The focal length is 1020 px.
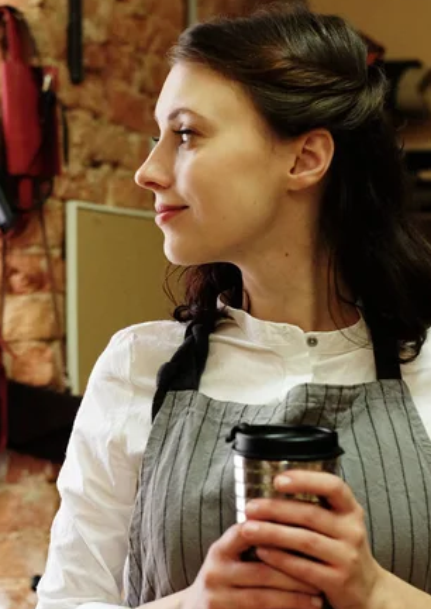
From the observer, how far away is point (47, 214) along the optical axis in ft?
6.55

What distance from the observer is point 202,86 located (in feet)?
3.58

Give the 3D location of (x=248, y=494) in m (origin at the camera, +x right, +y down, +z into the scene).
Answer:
(0.03, 0.16, 0.86)

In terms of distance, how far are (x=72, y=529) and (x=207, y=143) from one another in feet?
1.45

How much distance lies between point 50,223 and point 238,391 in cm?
96

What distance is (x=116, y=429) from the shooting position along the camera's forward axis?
1.12m

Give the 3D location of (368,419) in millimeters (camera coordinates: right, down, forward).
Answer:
(164, 123, 1089)

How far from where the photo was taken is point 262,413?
110 centimetres

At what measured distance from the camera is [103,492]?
43.9 inches

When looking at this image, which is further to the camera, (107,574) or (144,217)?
(144,217)

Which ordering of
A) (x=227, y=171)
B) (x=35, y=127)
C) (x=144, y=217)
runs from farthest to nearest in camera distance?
(x=144, y=217) > (x=35, y=127) > (x=227, y=171)

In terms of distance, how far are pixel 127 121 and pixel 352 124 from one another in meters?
1.17

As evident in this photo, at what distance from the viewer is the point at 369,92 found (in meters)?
1.17

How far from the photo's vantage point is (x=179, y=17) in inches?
98.7

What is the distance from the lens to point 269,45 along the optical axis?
1.11 meters

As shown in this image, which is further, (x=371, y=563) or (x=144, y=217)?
(x=144, y=217)

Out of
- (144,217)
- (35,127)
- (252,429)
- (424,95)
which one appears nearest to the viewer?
(252,429)

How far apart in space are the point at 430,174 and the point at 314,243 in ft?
6.79

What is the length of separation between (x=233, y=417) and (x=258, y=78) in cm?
36

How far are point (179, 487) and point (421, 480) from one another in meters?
0.25

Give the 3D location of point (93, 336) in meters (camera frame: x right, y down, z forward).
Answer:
(-0.25, 0.07, 2.09)

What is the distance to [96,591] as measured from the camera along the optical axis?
43.4 inches
